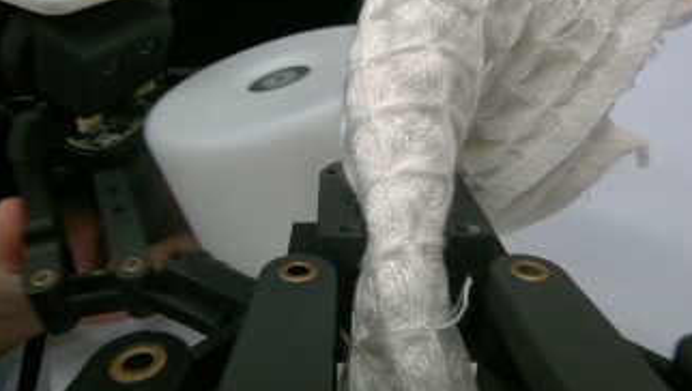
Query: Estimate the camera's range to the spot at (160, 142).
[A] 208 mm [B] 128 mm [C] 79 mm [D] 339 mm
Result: B
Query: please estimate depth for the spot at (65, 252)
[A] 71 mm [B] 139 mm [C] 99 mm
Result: B
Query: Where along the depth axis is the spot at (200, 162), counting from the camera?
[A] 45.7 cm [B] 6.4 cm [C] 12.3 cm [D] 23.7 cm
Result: C
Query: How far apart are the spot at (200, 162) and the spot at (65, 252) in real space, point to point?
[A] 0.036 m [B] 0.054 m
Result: B
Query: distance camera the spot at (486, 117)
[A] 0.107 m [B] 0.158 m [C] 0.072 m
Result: A
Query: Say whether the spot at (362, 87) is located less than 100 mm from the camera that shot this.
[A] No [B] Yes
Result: B
